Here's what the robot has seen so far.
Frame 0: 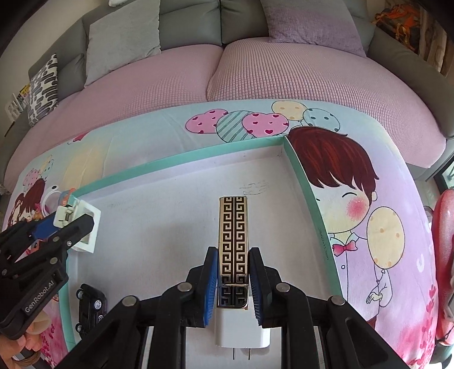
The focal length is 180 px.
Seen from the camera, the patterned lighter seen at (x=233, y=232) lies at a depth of 116 millimeters.
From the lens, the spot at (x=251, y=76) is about 344 millimeters away.
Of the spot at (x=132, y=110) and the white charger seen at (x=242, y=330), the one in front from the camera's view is the white charger seen at (x=242, y=330).
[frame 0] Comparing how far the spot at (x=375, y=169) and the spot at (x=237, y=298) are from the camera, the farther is the spot at (x=375, y=169).
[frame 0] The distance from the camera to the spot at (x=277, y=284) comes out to 74 millimeters.
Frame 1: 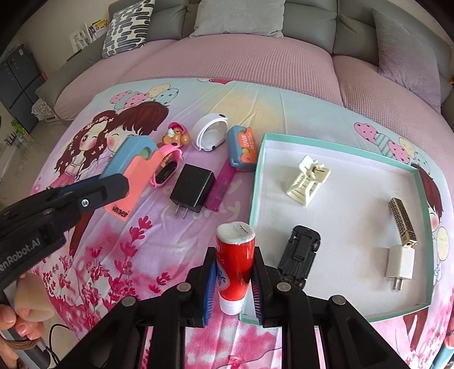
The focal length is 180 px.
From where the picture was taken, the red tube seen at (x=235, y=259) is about 92 millimeters away.
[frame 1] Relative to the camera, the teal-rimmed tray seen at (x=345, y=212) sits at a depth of 201 millimeters.
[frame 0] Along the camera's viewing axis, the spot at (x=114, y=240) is 175 millimeters out.
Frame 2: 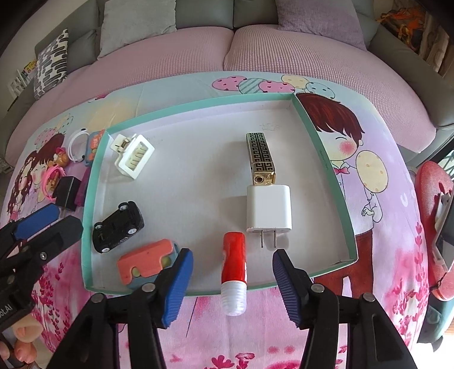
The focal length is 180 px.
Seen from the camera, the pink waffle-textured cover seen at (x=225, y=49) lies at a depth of 482 millimeters.
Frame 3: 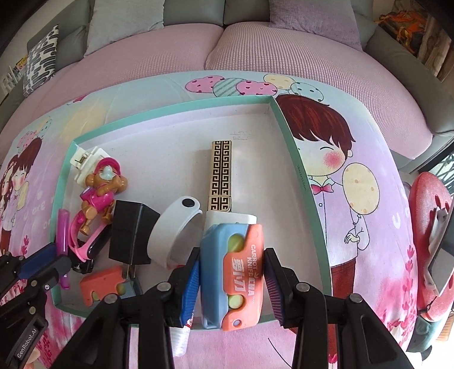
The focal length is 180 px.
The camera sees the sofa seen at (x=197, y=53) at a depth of 394 millimeters.
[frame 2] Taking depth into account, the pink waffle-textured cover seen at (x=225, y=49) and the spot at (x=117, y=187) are 538 millimeters apart.
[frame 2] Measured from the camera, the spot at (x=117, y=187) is 217 millimeters away.
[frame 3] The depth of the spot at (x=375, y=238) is 147 millimeters.
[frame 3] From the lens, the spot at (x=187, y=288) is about 75 millimeters away.
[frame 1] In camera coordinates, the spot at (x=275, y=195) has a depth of 225 millimeters.
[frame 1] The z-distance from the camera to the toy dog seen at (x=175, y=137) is 257 millimeters.
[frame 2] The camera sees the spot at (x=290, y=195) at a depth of 190 millimeters.
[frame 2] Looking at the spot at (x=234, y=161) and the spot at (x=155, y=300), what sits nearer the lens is the spot at (x=155, y=300).
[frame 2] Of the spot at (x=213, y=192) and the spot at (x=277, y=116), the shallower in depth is the spot at (x=213, y=192).
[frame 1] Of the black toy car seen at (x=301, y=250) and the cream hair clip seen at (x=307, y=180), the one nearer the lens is the black toy car.
